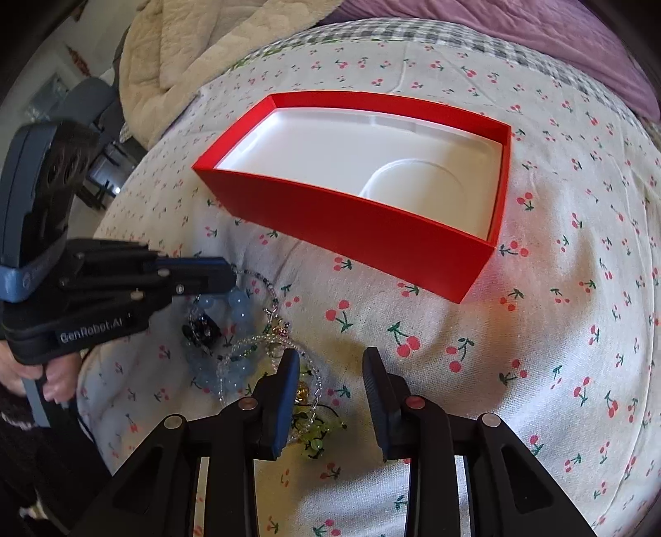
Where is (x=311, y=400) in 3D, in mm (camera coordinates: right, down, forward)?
(-10, 57, 124)

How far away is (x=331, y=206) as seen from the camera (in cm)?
10.5

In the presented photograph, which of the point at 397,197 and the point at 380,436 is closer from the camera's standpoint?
the point at 380,436

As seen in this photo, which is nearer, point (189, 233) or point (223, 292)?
point (223, 292)

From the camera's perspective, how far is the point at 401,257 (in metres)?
0.113

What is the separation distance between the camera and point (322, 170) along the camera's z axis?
132 millimetres

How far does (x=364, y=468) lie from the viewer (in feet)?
0.320

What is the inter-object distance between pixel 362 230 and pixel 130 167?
2790 mm

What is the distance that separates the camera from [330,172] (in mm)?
131

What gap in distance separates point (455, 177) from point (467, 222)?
3.1 centimetres

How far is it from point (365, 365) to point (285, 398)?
0.042m

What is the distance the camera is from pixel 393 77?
208 mm

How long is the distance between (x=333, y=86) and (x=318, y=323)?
27.3 cm

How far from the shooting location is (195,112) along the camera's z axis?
349 millimetres

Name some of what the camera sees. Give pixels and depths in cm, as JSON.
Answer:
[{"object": "red box", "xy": [372, 231], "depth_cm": 10.6}, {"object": "cherry-print bedspread", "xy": [537, 330], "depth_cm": 9.0}, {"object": "black charm", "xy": [203, 328], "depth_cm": 15.1}]

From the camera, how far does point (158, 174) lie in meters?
0.276

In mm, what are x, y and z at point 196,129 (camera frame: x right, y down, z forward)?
(-191, -229, 271)
